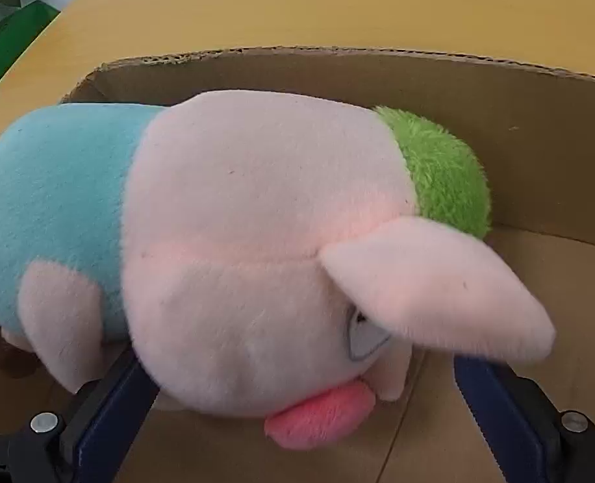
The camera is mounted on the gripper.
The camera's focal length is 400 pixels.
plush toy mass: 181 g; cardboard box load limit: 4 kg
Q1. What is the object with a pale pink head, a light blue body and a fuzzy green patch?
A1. It is a stuffed plush toy that looks like a pig.

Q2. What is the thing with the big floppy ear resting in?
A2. It is resting in an open cardboard box.

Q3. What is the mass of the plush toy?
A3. The plush toy has a mass of 181 g.

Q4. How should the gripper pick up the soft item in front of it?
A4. Close the fingers gently around its soft body and lift it slowly, without tugging on the ear.

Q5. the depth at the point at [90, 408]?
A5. 3 inches

